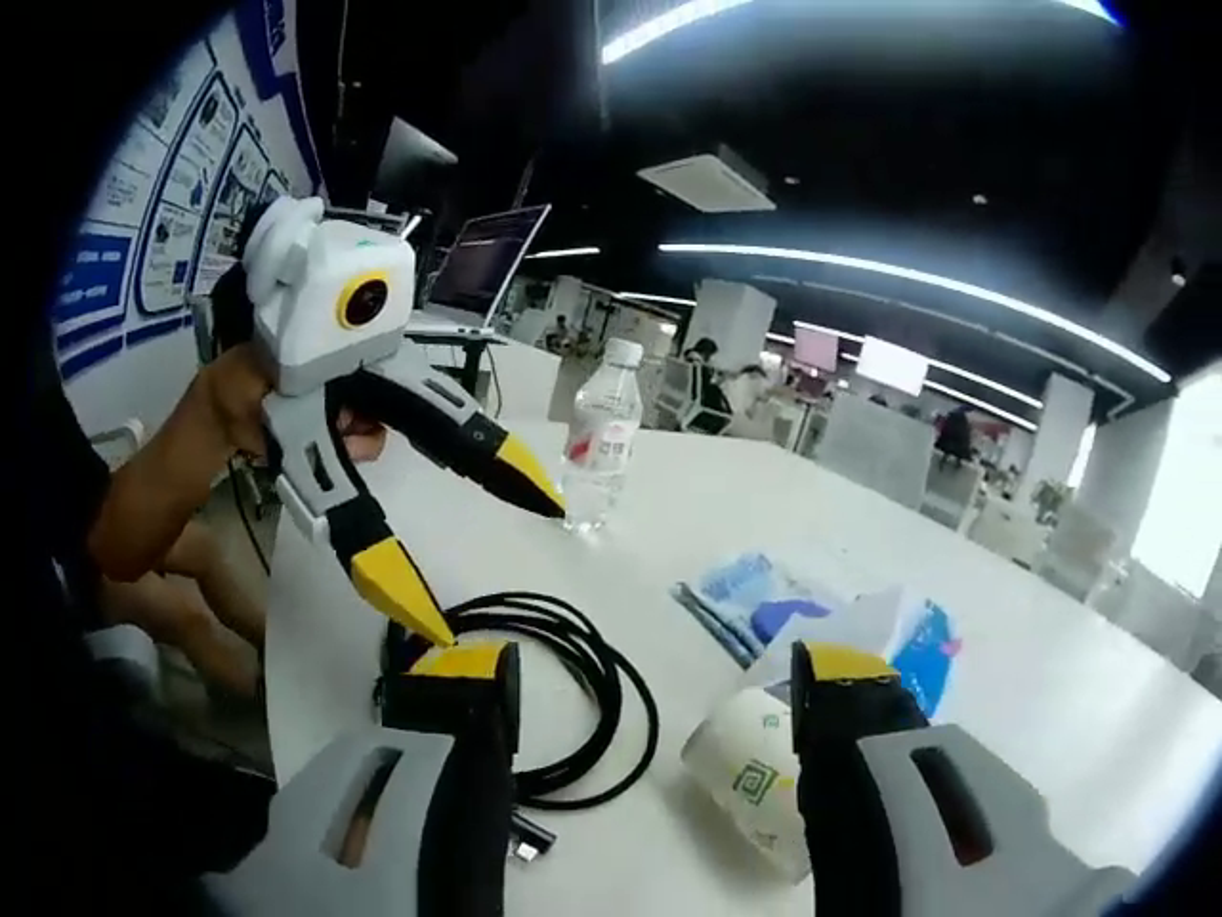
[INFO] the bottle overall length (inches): 6.8
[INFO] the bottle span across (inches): 2.1
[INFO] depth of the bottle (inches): 13.1
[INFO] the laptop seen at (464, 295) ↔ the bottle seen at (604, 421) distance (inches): 21.1
